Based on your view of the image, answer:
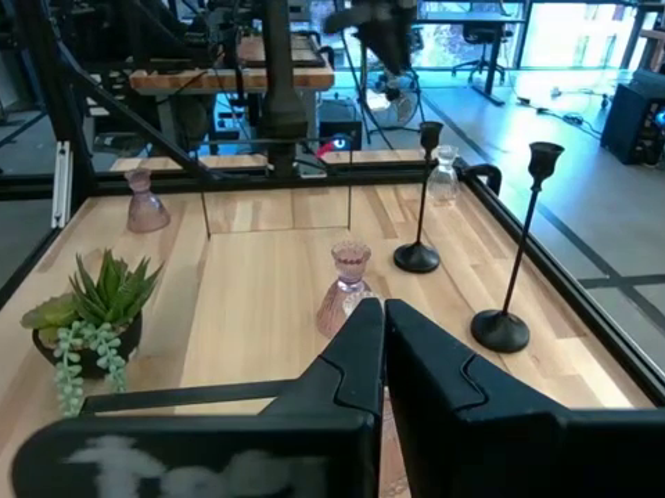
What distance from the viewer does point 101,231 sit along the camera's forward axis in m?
0.737

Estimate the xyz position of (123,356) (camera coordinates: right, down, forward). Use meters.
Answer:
(-0.215, 0.111, 0.471)

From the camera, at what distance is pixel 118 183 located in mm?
851

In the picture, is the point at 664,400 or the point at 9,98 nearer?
the point at 664,400

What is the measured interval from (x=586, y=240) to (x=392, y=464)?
7.776 feet

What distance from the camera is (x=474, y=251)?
692 mm

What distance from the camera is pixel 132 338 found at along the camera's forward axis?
0.481 meters

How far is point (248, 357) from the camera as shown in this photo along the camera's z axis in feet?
1.476

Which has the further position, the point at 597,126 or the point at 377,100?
the point at 597,126

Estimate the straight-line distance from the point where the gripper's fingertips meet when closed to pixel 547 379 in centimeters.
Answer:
44.5

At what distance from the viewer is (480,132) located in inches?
144.74

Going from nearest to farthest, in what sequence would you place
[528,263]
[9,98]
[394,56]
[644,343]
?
[394,56] < [528,263] < [644,343] < [9,98]

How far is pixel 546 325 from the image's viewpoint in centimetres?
54.8

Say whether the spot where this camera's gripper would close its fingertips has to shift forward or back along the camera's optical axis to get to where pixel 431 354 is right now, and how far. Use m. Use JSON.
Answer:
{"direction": "back", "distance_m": 0.033}

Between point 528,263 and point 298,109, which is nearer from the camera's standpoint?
point 528,263

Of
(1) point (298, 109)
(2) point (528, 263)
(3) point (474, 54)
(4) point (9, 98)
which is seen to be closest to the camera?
(2) point (528, 263)

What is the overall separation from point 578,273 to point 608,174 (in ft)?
4.510

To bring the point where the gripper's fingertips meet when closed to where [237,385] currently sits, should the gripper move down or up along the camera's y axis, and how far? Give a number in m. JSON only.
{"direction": "down", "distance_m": 0.056}

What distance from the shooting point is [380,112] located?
137.39 inches

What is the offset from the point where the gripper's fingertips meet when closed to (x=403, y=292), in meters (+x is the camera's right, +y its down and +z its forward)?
(0.082, 0.040, 0.496)

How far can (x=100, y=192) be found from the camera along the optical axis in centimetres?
84.2

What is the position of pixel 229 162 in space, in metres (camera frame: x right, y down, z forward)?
(-0.214, -0.181, 0.950)

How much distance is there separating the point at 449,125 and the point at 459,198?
3.241 m

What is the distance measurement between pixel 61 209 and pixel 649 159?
3689 mm

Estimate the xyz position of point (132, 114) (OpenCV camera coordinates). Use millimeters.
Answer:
(-345, -233, 788)

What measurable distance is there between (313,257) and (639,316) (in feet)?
5.969

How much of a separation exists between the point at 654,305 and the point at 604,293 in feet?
0.654
